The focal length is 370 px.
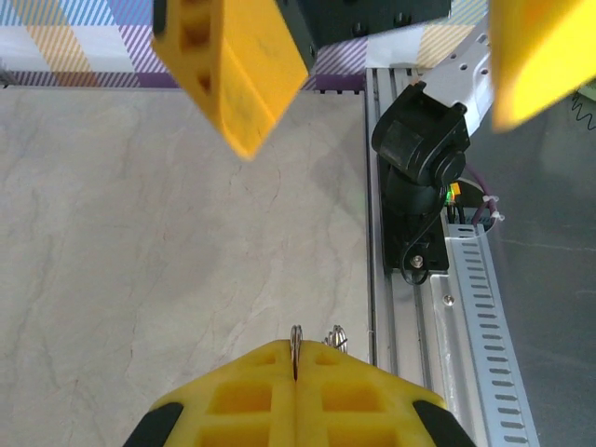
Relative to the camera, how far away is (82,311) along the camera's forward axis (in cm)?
39.4

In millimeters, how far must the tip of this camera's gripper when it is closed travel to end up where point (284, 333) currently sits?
287

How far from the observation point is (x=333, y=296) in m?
0.39

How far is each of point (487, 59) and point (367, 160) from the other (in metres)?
0.21

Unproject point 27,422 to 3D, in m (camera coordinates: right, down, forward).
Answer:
(-0.241, 0.180, 0.330)

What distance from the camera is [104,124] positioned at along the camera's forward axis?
1.941 feet

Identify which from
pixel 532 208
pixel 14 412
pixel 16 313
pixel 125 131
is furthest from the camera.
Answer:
pixel 125 131

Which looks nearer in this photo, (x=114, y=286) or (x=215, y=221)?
(x=114, y=286)

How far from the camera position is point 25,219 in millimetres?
477

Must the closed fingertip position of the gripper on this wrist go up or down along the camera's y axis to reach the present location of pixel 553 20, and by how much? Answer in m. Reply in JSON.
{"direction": "up", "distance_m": 0.069}

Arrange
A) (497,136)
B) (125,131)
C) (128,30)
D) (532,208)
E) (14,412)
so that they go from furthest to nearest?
1. (128,30)
2. (125,131)
3. (497,136)
4. (532,208)
5. (14,412)

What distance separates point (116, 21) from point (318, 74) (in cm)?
36.9

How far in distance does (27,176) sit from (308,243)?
42.5 cm

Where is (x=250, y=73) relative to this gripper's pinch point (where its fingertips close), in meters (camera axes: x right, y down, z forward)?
(-0.012, -0.075, 0.004)

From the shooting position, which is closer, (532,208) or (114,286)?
(114,286)

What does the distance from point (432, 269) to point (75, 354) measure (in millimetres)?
381

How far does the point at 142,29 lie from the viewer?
2.112ft

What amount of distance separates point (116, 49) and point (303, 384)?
0.78 m

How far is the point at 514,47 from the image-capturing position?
0.06 m

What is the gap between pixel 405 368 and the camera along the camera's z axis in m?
0.34

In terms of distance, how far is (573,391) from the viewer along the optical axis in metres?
0.33

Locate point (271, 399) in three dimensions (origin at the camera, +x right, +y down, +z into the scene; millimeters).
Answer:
(-4, 32, 66)

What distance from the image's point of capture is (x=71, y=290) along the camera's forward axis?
0.41 m

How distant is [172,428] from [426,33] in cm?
68.8

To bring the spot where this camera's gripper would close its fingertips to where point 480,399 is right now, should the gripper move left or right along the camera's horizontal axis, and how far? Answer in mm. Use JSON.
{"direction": "right", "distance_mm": 169}

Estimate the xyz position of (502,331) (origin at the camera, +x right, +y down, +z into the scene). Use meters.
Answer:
(0.209, 0.106, 0.361)

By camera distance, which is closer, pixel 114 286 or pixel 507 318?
pixel 507 318
